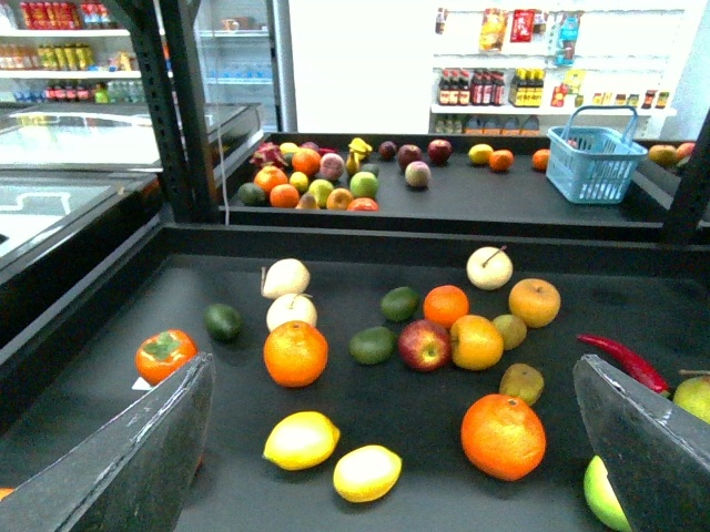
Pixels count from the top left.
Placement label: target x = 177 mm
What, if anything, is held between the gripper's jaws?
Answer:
Nothing is held.
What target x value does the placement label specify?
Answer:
177 mm
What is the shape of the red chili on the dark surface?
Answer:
It is long, slender and slightly curved, tapering to a point.
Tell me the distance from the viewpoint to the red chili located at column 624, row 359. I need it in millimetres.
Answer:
700
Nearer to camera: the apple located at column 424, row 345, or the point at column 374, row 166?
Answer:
apple located at column 424, row 345
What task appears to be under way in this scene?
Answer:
Picking or sorting produce
